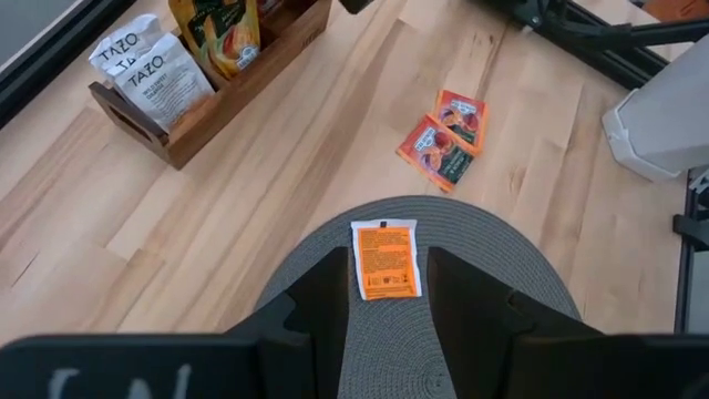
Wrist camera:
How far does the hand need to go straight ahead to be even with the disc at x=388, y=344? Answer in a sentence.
To be level with the disc at x=388, y=344, the gripper must still advance 17.6 cm.
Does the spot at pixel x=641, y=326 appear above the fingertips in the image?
No.
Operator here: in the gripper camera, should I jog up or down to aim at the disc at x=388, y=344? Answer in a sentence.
Judging by the wrist camera, the tool tip reaches alignment with the disc at x=388, y=344 by moving down.
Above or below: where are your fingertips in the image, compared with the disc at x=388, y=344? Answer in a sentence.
In the image, the fingertips are above the disc at x=388, y=344.
